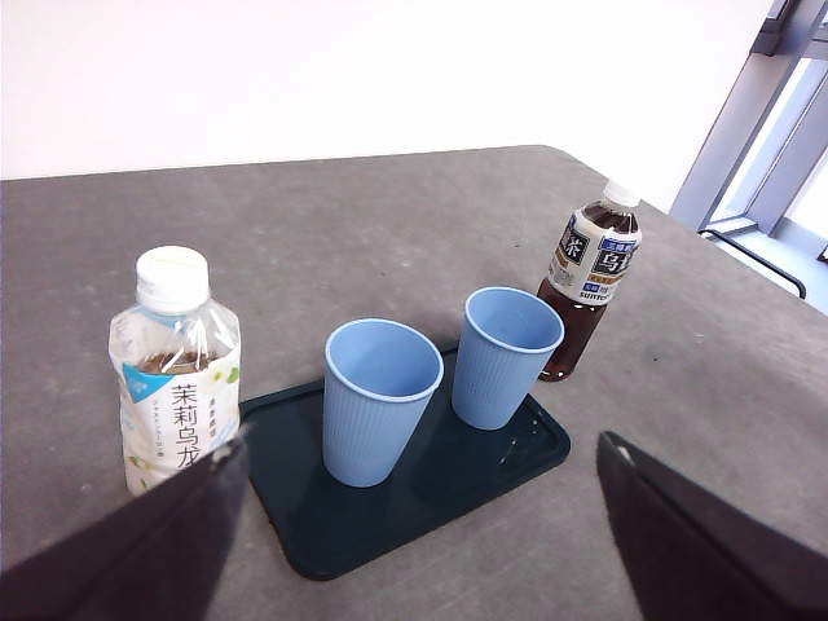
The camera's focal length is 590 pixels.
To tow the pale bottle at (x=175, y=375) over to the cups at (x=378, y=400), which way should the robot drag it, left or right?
Right.
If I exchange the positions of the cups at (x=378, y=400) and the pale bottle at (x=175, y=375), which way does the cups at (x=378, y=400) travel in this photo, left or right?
Left.
